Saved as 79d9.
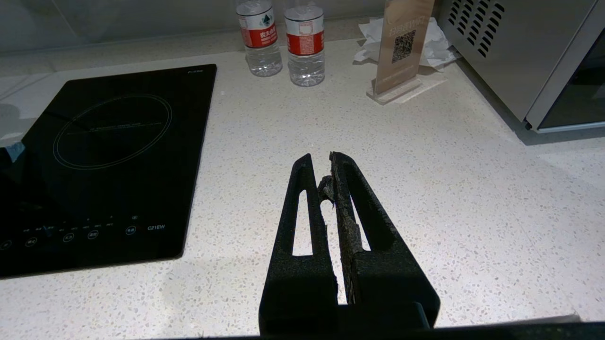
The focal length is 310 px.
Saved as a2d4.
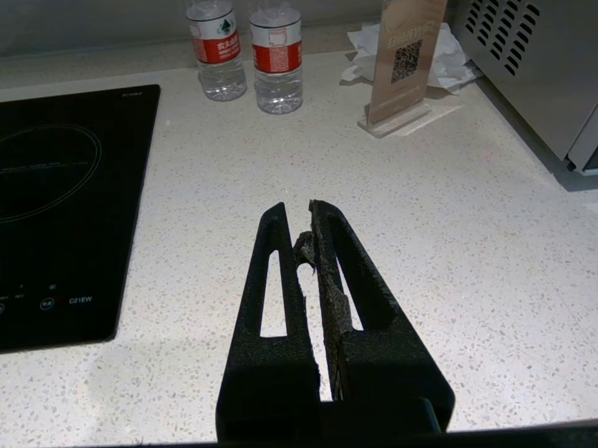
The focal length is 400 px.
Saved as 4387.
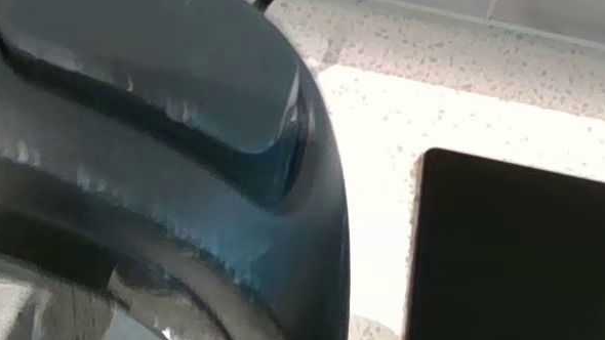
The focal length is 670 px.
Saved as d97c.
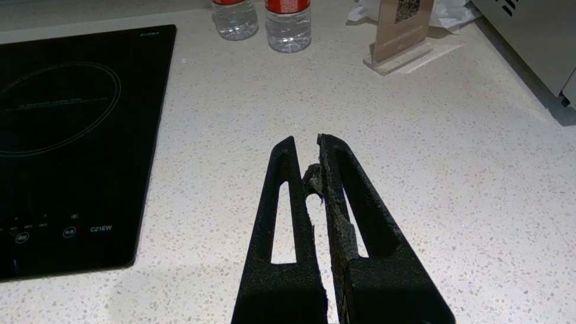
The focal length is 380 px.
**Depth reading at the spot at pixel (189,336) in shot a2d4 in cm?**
34.1 cm

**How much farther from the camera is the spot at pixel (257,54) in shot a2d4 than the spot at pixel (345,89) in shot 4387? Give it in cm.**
9.8 cm

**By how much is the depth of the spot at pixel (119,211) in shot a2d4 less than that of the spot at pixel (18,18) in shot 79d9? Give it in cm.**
16.4 cm

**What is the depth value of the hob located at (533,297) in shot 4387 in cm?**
34.8 cm

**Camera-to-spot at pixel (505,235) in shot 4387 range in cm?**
36.9 cm

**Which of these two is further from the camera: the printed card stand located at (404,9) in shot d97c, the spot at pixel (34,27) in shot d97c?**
The spot at pixel (34,27) in shot d97c

